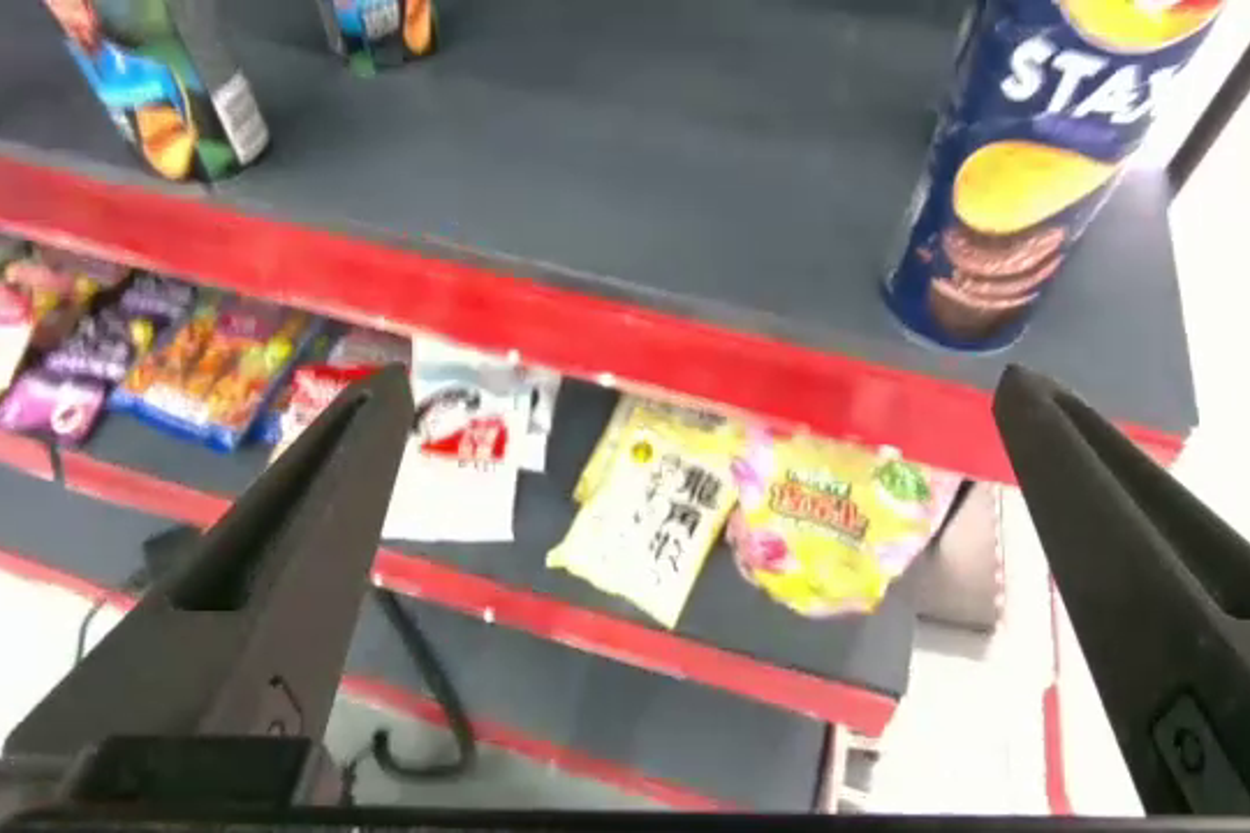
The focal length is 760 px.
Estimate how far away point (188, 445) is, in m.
0.795
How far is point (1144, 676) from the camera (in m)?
0.085
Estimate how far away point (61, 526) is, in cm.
111.6
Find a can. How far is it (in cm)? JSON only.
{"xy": [1068, 61], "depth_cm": 21.9}
